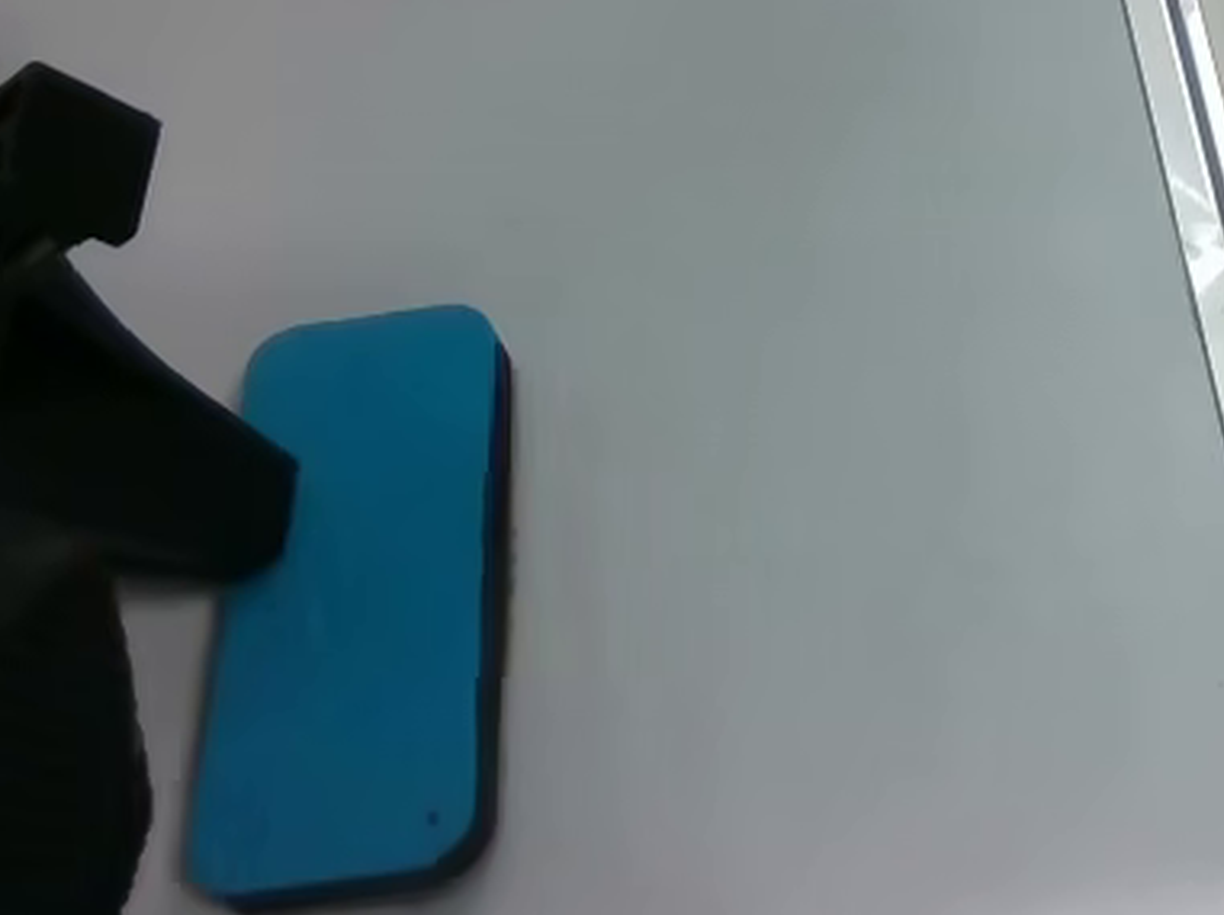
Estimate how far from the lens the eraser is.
38.7cm

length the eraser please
12.5cm

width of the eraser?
5.6cm

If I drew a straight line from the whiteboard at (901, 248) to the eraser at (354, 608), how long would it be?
14.5cm

